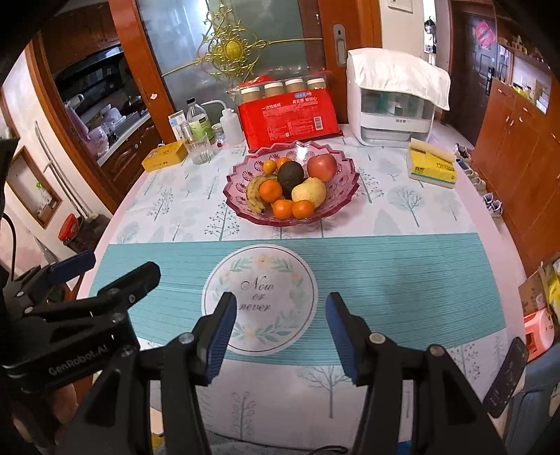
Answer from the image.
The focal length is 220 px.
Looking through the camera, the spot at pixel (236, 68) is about 55.3cm away.
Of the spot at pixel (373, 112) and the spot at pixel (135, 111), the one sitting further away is the spot at pixel (135, 111).
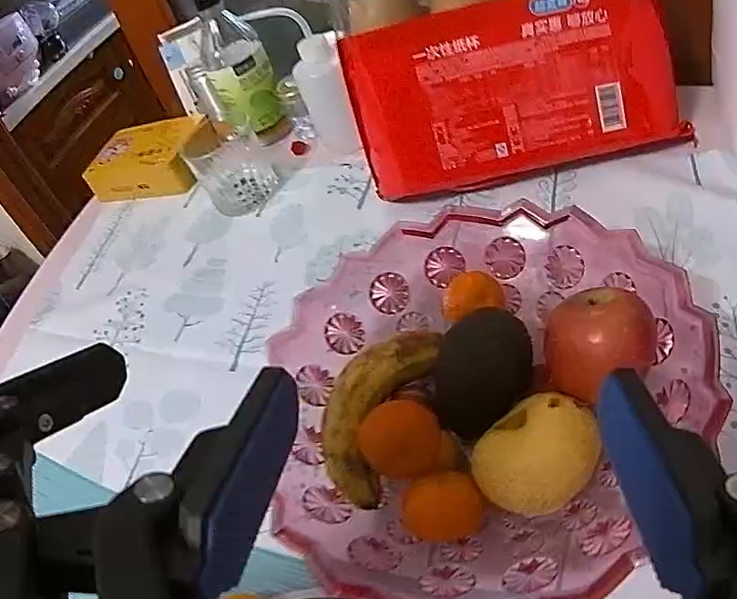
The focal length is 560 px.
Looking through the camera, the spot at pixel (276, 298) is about 49.2cm away.
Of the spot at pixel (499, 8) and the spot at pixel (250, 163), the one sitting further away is the spot at pixel (250, 163).
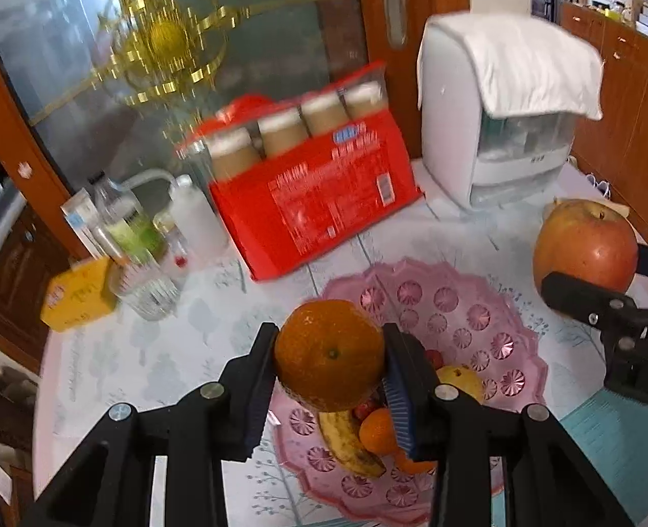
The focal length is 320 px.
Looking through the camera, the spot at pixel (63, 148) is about 39.5cm away.
